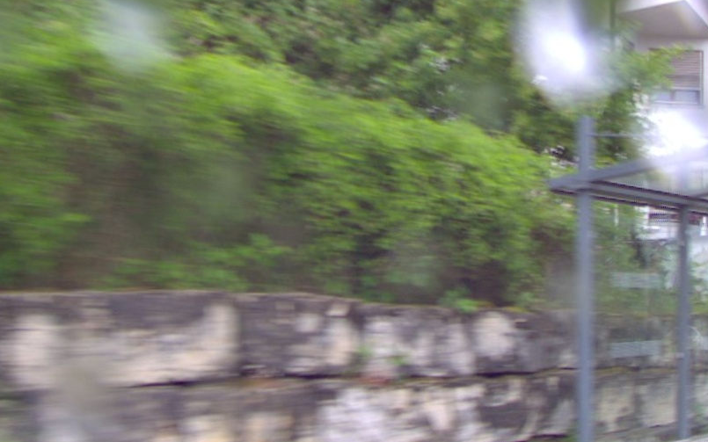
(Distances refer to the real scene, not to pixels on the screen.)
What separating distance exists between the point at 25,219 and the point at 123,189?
25.3 inches

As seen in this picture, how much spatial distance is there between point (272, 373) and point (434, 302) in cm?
154

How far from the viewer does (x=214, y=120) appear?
5.10 m

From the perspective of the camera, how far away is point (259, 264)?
5742 millimetres

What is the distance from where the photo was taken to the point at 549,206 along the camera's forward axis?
308 inches

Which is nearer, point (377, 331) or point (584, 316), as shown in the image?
point (377, 331)

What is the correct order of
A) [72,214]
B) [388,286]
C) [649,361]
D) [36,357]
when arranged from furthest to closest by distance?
1. [649,361]
2. [388,286]
3. [72,214]
4. [36,357]

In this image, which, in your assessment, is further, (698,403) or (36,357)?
(698,403)

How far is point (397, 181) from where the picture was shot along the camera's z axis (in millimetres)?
6167

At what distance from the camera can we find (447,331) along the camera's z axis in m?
6.08

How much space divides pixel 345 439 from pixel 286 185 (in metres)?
1.65

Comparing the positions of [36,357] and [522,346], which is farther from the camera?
[522,346]

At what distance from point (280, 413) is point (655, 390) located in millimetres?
4277

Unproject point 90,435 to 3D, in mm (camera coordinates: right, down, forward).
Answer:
(-1262, 983, 4065)

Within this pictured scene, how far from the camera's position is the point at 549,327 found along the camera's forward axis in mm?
6894

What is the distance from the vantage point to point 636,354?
7.62 meters

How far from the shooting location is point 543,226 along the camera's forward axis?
749 centimetres

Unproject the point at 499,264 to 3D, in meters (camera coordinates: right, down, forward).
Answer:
(1.21, 0.35, 7.26)

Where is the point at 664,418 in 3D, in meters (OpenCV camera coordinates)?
(2.80, 1.72, 7.82)

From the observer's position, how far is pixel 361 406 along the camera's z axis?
5.27 m

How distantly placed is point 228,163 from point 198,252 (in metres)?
0.81

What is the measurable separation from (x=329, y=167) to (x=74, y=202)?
5.43 ft

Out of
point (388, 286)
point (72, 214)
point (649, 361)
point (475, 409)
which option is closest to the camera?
point (72, 214)
